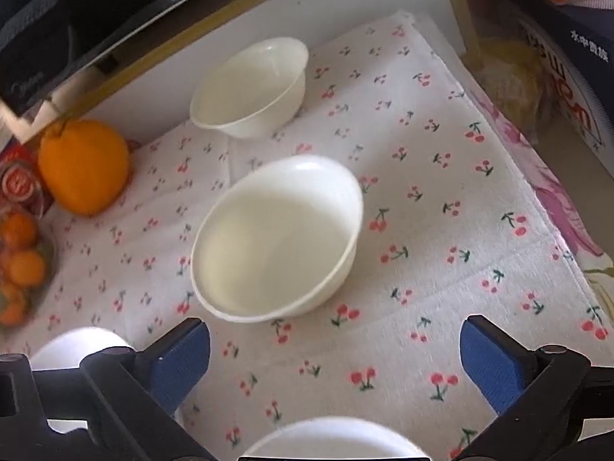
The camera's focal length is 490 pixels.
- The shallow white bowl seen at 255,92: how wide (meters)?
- approximately 0.108 meters
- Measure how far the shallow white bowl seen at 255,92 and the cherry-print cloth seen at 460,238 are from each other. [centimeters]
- approximately 25.7 centimeters
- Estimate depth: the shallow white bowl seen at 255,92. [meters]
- approximately 0.446 meters
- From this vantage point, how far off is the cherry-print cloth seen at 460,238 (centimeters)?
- approximately 27.6 centimeters
